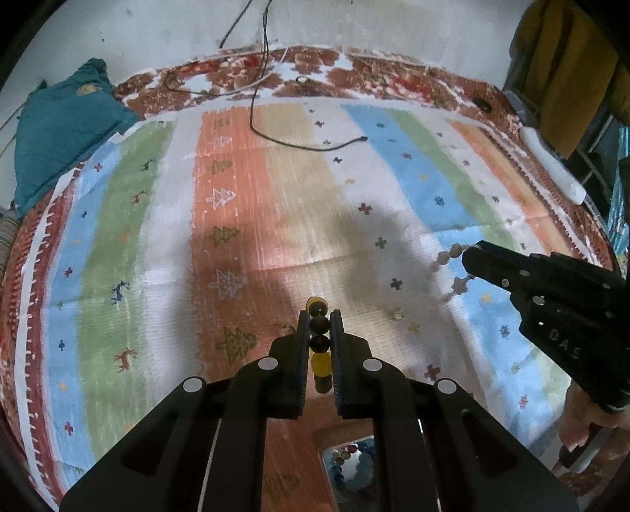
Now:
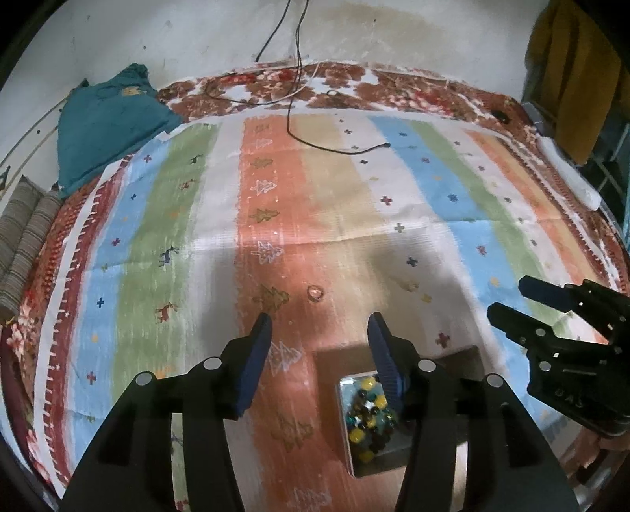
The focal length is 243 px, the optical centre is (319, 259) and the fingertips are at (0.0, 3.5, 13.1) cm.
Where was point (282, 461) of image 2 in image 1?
[271, 510]
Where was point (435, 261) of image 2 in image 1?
[423, 281]
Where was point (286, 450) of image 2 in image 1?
[274, 502]
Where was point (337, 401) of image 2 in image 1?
[319, 458]
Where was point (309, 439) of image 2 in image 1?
[295, 489]
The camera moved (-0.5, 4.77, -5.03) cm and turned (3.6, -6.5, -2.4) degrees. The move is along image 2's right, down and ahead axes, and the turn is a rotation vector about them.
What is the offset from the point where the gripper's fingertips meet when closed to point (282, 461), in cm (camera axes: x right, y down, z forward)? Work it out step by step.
In image 1: (271, 510)
Lens distortion: too large to triangulate
Depth ≈ 16.7 cm
Right of the camera ≈ -3.5 cm
Down from the camera ≈ 19.0 cm
From the fingertips = (right, down, depth) - fingertips = (-3.5, 19.0, 16.7) - (0.0, 3.5, 13.1) = (-3.5, 15.5, 3.6) cm
Between the fingers? no
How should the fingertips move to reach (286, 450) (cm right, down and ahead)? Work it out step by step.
In image 1: (274, 502)
Lens distortion: too large to triangulate
Depth ≈ 17.4 cm
Right of the camera ≈ -3.1 cm
Down from the camera ≈ 17.9 cm
From the fingertips = (right, down, depth) - fingertips = (-3.1, 17.9, 17.4) - (0.0, 3.5, 13.1) = (-3.1, 14.4, 4.3) cm
Between the fingers? no
